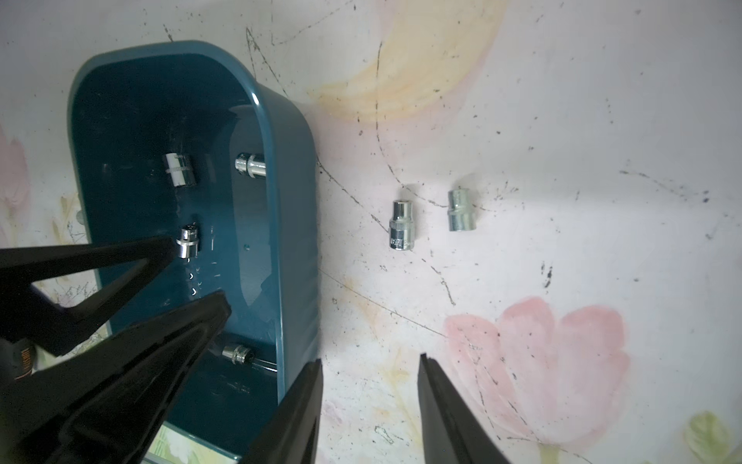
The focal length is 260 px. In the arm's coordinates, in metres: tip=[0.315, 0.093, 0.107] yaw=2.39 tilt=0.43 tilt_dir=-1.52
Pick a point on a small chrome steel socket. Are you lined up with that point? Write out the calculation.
Small chrome steel socket: pixel (400, 224)
Going straight down, the gripper lands at: (410, 281)
Gap right in the image ≈ -0.005 m
Gap up in the image ≈ 0.040 m
Image right, in the arm's axes = (cos(yaw), sin(yaw)) = (cos(2.39), sin(2.39)) = (-0.731, 0.683)
Image up, in the arm's axes = (-sin(yaw), cos(yaw)) = (-0.683, -0.731)
Move = gap right × image right + gap up × image up = -0.005 × (-0.731, 0.683) + 0.040 × (-0.683, -0.731) = (-0.024, -0.033) m
Goal = tip + move = (0.315, 0.093) + (-0.024, -0.033) = (0.291, 0.060) m
Distance to move = √((-0.024)² + (-0.033)²) = 0.041 m
Lined up (within 0.02 m)? 0.041 ≥ 0.02, so no
